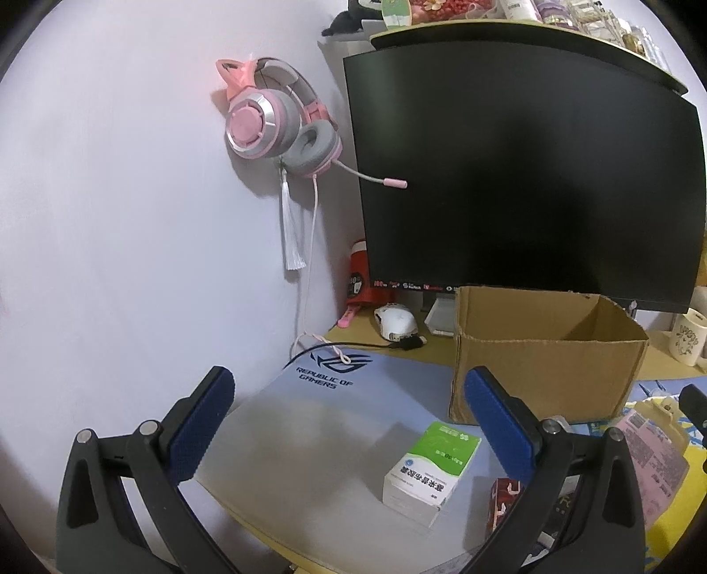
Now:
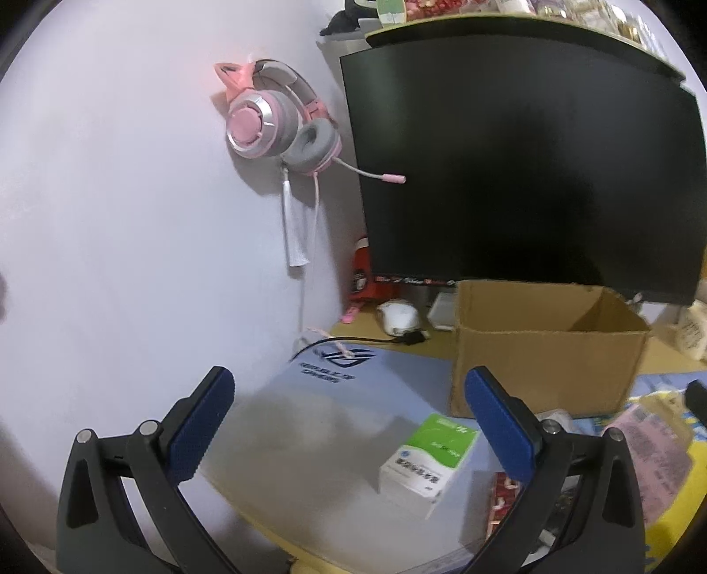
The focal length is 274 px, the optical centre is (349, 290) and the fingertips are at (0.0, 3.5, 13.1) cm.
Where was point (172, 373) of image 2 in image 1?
[169, 377]
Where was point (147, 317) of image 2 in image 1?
[143, 321]
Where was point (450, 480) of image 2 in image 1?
[454, 488]
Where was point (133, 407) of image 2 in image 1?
[131, 412]
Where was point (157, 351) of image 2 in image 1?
[154, 355]
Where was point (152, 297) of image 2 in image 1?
[148, 300]
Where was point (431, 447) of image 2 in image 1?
[434, 456]
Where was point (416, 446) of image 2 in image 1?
[420, 454]
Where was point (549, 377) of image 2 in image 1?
[549, 384]
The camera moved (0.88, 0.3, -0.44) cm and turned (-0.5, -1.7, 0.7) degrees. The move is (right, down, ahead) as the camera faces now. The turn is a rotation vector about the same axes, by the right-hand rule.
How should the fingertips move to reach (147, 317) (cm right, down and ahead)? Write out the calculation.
In image 1: (143, 321)
Lens distortion: too large to triangulate
Estimated depth ≈ 23.5 cm
Right of the camera ≈ -21.8 cm
Down from the camera ≈ 3.0 cm
From the fingertips = (right, down, depth) - fingertips = (-21.8, 3.0, 23.5) - (0.0, 3.5, 13.1) = (-21.8, -0.5, 10.4) cm
Between the fingers? no
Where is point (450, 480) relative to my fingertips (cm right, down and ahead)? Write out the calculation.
In image 1: (454, 488)
Lens distortion: too large to triangulate
Estimated depth ≈ 14.7 cm
Right of the camera ≈ 7.0 cm
Down from the camera ≈ 13.3 cm
From the fingertips = (right, down, depth) - fingertips = (7.0, 13.3, 14.7) - (0.0, 3.5, 13.1) = (7.0, 9.8, 1.6) cm
Between the fingers? no
